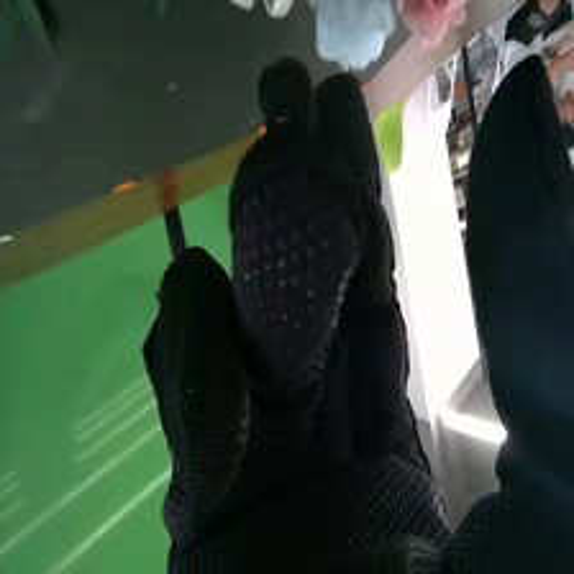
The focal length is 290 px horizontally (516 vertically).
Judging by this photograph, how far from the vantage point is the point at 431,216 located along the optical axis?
2690mm

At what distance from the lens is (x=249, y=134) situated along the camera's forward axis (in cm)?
31.6
